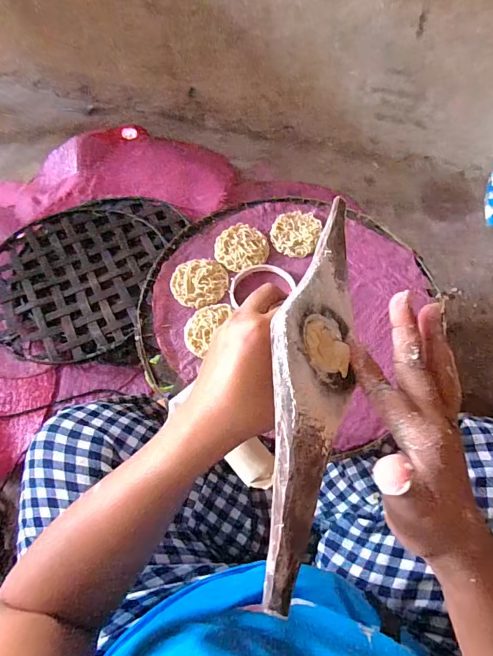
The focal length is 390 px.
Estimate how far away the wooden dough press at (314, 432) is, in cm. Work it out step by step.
Opposite edges: (338, 197), (283, 616)
Physical size ≈ 27.8 cm
Size in the image = sqrt((338 - 283)^2 + (616 - 197)^2) = 423 px
Depth = focal length * physical size / size in the image = 390 * 27.8 / 423 = 25.6 cm
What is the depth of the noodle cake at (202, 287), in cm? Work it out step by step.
Opposite edges: (169, 284), (229, 284)
Physical size ≈ 8.1 cm
Size in the image = 229 - 169 = 60 px
Depth = focal length * physical size / size in the image = 390 * 8.1 / 60 = 52.6 cm
